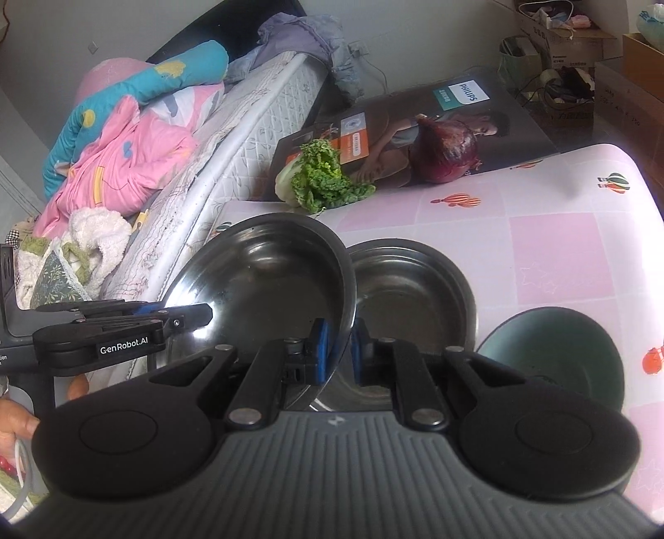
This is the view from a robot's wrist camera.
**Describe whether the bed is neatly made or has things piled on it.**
The bed is untidy, with bedding and clothes piled on it.

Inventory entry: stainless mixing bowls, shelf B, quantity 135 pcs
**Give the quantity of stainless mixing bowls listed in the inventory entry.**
135 pcs

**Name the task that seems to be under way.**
Handling metal bowls on a table

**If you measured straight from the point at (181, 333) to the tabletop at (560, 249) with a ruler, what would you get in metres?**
Approx. 0.325 m

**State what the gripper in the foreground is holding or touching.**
The rim of a metal bowl

